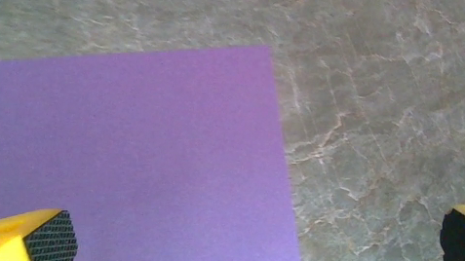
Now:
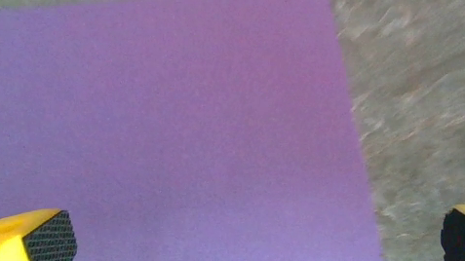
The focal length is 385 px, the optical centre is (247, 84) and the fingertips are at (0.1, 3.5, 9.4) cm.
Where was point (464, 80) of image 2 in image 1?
out of view
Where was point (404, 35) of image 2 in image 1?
[439, 64]
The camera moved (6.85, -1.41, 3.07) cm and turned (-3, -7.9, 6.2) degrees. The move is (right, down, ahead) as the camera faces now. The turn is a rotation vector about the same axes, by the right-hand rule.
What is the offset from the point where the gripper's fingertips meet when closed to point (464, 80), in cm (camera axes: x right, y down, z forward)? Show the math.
In image 1: out of view, so can't triangulate
Depth: about 18.5 cm
Right of the camera = (x - centre x) * depth / focal length = (464 - 247) * 18.5 / 385 = 10.4 cm
Down from the camera = (y - centre y) * depth / focal length = (80 - 84) * 18.5 / 385 = -0.2 cm
From the fingertips = (right, down, depth) - fingertips = (10.4, -0.2, 18.5) - (0.1, 3.5, 9.4) = (10.3, -3.7, 9.1) cm
Between the fingers? no
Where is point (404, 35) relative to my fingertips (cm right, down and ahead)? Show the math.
In image 1: (439, 64)
Lens distortion: small
Corrected for the turn = (439, 64) rotated by (3, 7.9, -6.2) degrees = (507, 16)
Shift in x = 507 - 404 = 103 px
Pixels from centre = 507 - 247 = 260 px
Depth = (focal length * move right - pixels from centre * move ahead) / shift = (385 * 6.85 - 260 * 3.07) / 103 = (2637.25 - 798.2) / 103 = 1839.05 / 103 = 17.9 cm
Right of the camera = (x - centre x) * depth / focal length = (404 - 247) * 17.9 / 385 = 7.3 cm
Down from the camera = (y - centre y) * depth / focal length = (35 - 84) * 17.9 / 385 = -2.3 cm
From the fingertips = (right, down, depth) - fingertips = (7.3, -2.3, 17.9) - (0.1, 3.5, 9.4) = (7.2, -5.8, 8.5) cm
Between the fingers? no
